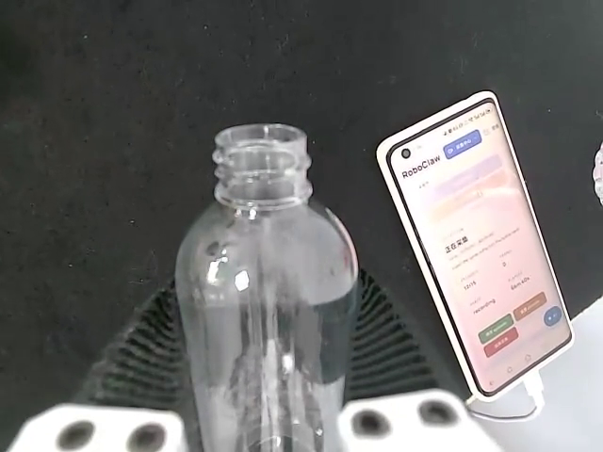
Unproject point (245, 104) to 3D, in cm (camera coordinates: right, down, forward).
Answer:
(-2.3, -5.3, 19.6)

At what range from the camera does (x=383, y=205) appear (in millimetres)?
217

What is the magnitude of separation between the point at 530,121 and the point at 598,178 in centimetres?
5.7

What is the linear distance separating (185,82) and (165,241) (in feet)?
0.23

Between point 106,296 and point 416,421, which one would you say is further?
point 106,296

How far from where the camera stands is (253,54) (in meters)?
0.20

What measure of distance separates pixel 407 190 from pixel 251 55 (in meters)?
0.10

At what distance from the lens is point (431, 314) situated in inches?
8.97

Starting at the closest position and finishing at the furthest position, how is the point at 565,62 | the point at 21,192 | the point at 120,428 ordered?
the point at 120,428 → the point at 21,192 → the point at 565,62

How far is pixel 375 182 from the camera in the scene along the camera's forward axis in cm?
21.4

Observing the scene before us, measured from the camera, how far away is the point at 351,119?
0.21m

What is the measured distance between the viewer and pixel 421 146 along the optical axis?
8.42 inches

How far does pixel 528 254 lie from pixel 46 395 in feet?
0.81

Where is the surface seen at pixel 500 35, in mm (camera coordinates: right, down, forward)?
(107, -97, 224)

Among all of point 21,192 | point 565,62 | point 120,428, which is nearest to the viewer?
point 120,428

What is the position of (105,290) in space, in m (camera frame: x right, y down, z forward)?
(-0.083, 0.031, 0.188)

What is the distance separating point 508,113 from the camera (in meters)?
0.23

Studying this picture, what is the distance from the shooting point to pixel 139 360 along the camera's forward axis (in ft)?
0.31

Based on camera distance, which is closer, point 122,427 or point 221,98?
point 122,427

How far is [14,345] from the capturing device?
18.1 cm

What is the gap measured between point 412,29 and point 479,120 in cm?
5.7

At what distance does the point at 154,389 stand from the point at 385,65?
7.11 inches

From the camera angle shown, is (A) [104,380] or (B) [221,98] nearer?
(A) [104,380]
